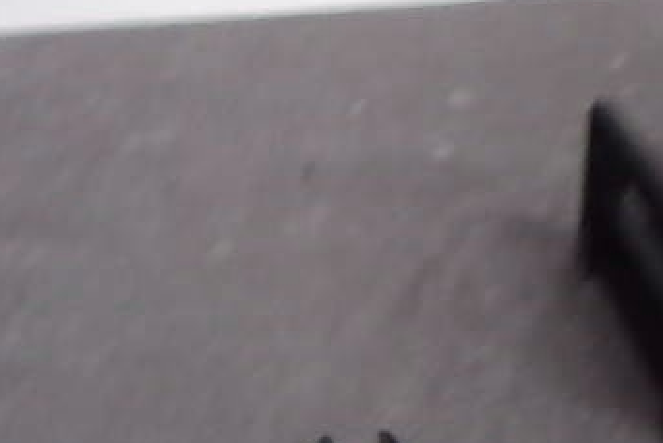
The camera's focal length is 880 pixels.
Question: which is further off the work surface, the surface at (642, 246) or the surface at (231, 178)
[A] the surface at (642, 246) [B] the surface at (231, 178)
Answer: A

